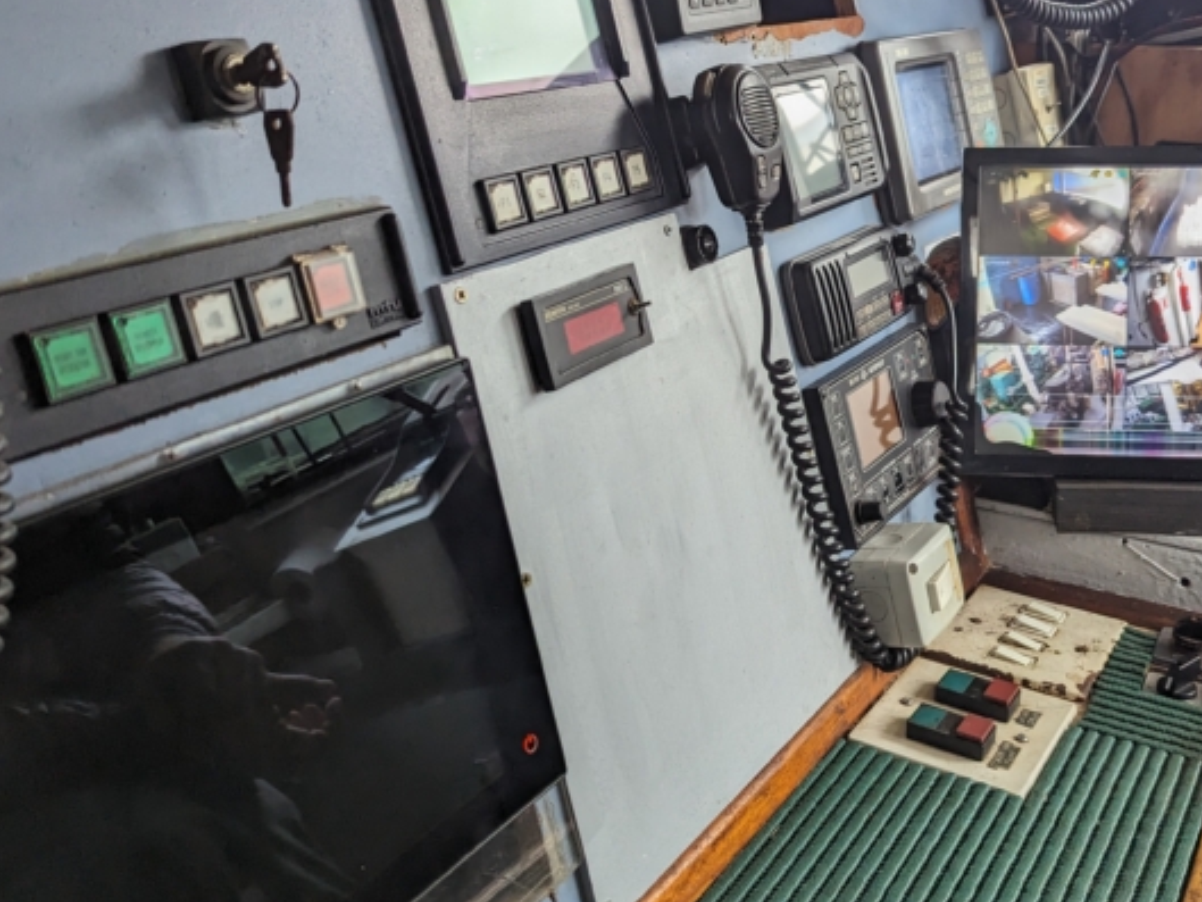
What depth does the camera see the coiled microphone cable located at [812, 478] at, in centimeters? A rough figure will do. Around 87 centimeters.
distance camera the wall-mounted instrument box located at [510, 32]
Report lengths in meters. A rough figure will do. Around 0.69 meters.
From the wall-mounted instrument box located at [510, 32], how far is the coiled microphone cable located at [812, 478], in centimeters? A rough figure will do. Around 36 centimeters.
